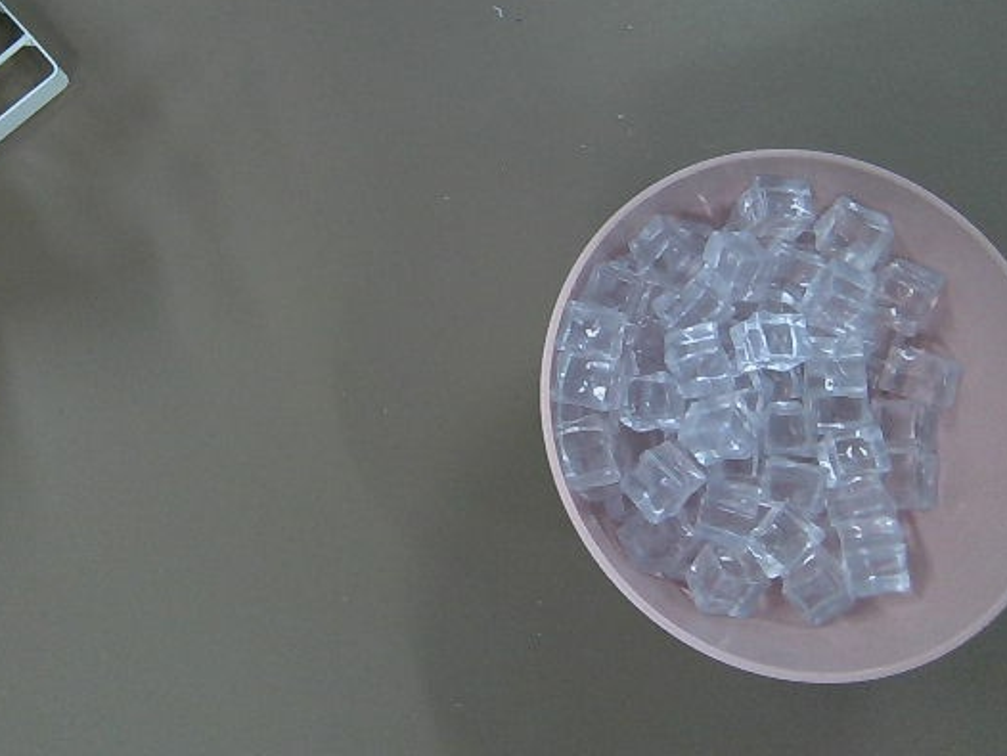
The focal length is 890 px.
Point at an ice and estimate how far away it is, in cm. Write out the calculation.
Pixel: (852, 234)
Opposite edges: (820, 218), (886, 251)
Size in pixels = √((886 - 820)² + (251 - 218)²) = 74 px
Real size ≈ 3.0 cm
Depth = focal length × real size / size in pixels = 890 × 3.0 / 74 = 36.1 cm
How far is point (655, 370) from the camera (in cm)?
36.5
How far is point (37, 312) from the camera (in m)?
0.437
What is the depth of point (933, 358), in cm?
37.9
